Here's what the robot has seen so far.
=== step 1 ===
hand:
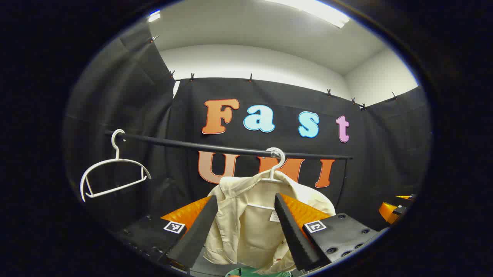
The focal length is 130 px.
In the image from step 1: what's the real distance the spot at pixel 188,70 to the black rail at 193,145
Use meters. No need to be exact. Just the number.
1.45
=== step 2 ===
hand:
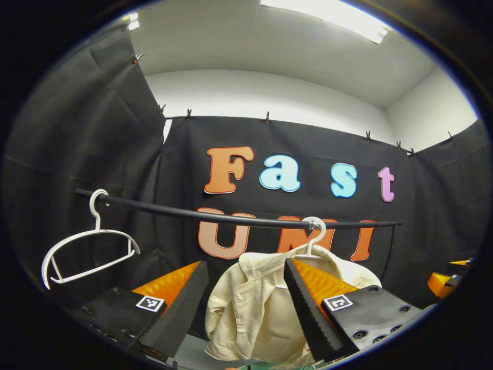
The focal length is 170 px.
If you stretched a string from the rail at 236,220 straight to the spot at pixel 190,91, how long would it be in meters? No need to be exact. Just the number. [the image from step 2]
1.74
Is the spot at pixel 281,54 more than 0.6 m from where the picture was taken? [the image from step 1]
Yes
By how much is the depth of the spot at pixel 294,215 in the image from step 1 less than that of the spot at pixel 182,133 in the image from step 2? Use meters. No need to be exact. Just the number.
0.94
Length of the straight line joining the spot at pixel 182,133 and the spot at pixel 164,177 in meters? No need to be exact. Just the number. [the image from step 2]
0.37
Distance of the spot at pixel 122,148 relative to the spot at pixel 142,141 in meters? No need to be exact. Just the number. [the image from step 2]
0.21
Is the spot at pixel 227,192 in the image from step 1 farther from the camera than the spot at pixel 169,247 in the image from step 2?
No
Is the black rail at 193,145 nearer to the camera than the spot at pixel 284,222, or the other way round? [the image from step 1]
spot at pixel 284,222
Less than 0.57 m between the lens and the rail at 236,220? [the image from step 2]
Yes
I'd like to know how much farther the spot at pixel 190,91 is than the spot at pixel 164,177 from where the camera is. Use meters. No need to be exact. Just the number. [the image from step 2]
0.46
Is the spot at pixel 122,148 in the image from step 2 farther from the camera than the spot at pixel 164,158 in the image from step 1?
No
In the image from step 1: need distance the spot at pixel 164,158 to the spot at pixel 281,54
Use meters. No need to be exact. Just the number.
2.15
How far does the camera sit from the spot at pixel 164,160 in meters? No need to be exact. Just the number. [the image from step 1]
0.79
